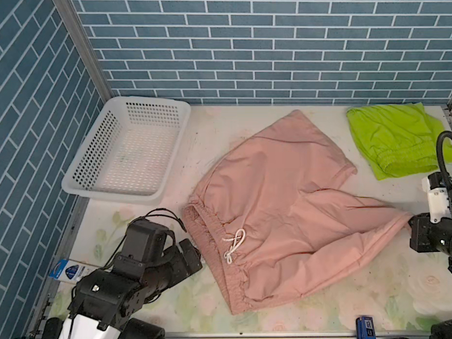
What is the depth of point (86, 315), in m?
0.491
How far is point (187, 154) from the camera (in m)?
1.117
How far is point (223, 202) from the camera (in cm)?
98.3
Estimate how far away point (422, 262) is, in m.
0.902
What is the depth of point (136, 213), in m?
0.985
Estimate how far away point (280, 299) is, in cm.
79.0
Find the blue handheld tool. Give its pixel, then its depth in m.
(365, 327), 0.765 m
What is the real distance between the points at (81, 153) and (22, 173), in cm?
18.6
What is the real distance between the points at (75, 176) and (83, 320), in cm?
56.5
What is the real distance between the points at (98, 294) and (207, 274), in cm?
40.1
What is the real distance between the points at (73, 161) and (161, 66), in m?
0.401
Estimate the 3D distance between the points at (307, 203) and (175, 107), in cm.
50.8
